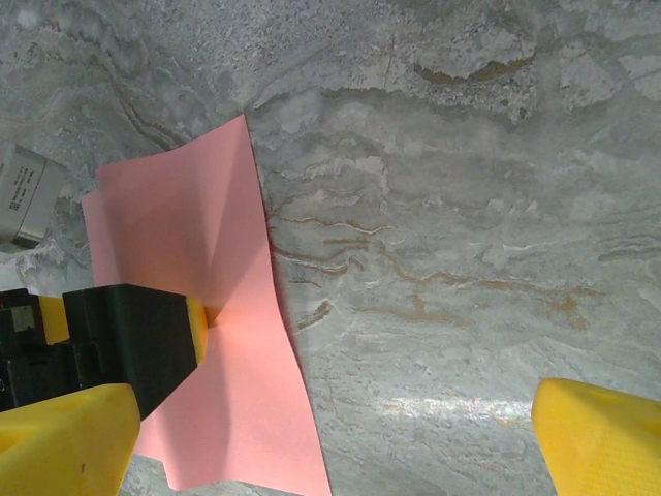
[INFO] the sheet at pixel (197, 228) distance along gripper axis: 14.1 centimetres
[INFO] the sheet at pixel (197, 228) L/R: left
